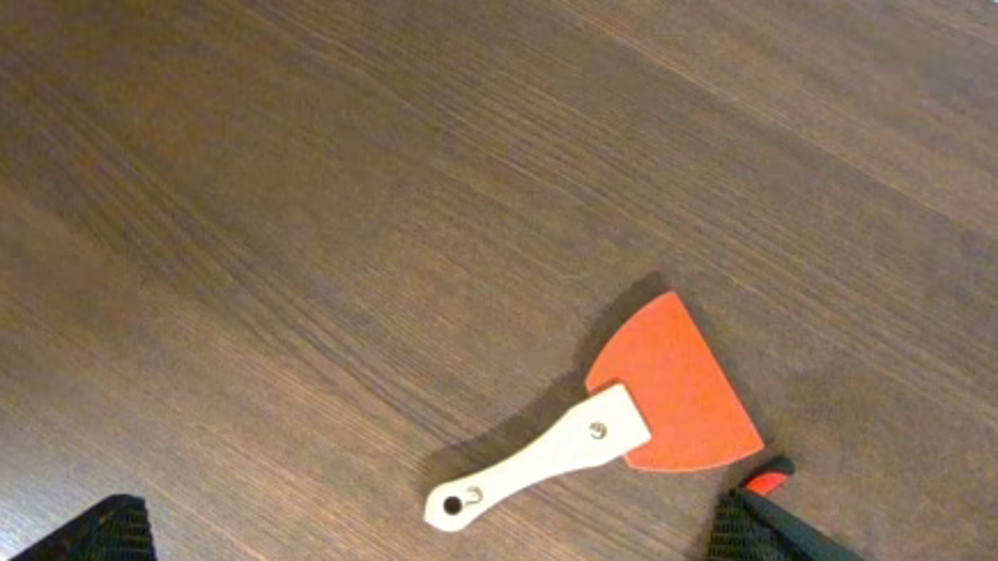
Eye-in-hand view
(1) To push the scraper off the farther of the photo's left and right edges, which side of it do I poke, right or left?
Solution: right
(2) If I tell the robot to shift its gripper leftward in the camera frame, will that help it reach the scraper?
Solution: no
